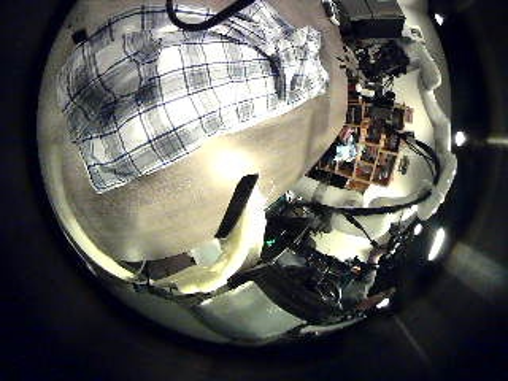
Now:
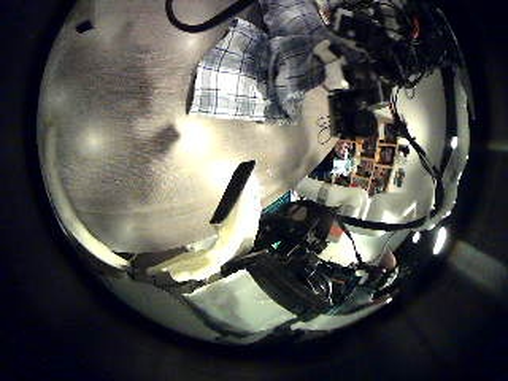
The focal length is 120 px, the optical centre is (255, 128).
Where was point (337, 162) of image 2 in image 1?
[340, 148]
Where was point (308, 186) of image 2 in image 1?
[304, 187]
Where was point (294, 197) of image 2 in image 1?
[290, 196]
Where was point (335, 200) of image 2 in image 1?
[331, 204]
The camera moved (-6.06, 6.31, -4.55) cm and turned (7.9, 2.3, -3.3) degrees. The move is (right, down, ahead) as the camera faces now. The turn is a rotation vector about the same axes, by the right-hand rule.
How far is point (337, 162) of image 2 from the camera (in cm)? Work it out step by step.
Same point in image 1: (340, 148)
Lens distortion: too large to triangulate
Depth ≈ 138.7 cm
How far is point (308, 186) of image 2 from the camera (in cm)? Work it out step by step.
Same point in image 1: (304, 187)
Lens distortion: too large to triangulate
Depth ≈ 45.9 cm
